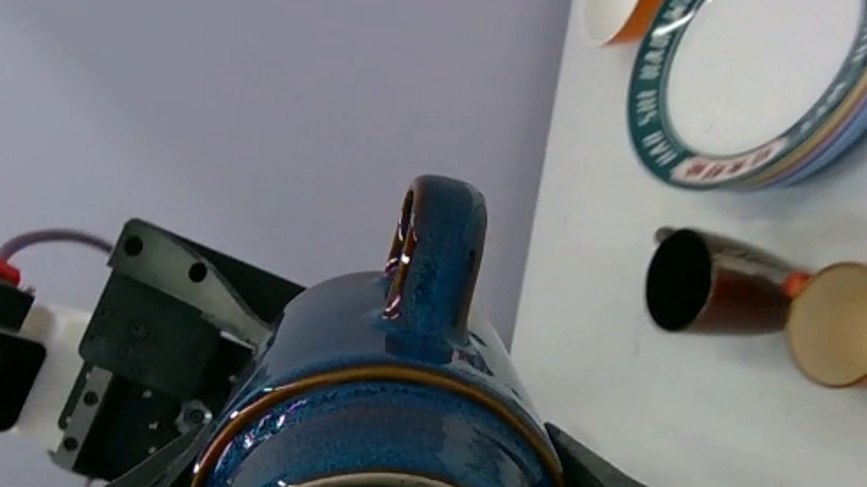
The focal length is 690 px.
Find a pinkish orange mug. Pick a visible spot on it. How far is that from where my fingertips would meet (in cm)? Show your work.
Where the fingertips would meet: at (378, 392), depth ≈ 14.9 cm
Pinkish orange mug: at (860, 324), depth ≈ 33.8 cm
Forward = object depth − fingertip depth = 33.8 − 14.9 = 18.9 cm
Right of the fingertips ≈ 23.6 cm
Down from the fingertips ≈ -1.1 cm
Straight-line distance = √(forward² + right² + down²) = √(18.9² + 23.6² + (-1.1)²) = 30.3 cm
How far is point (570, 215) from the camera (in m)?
0.758
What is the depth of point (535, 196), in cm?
89.2
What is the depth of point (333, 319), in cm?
13.6
